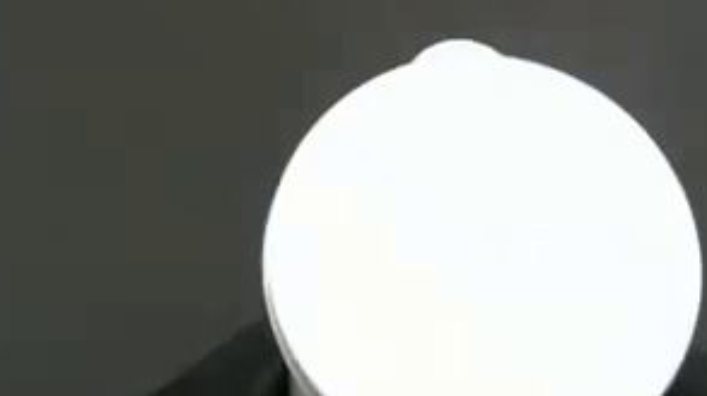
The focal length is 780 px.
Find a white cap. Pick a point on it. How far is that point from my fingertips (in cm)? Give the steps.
Where the fingertips would meet: pixel (436, 333), depth: about 10.9 cm
White cap: pixel (483, 254), depth: about 7.2 cm
Ahead = object depth - fingertip depth = 7.2 - 10.9 = -3.7 cm
Right of the fingertips: about 0.1 cm
Down from the fingertips: about -1.3 cm
Straight-line distance = sqrt(ahead^2 + right^2 + down^2) = sqrt((-3.7)^2 + 0.1^2 + (-1.3)^2) = 3.9 cm
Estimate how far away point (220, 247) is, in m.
0.15
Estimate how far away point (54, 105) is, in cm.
16.6
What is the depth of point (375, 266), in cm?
7.2
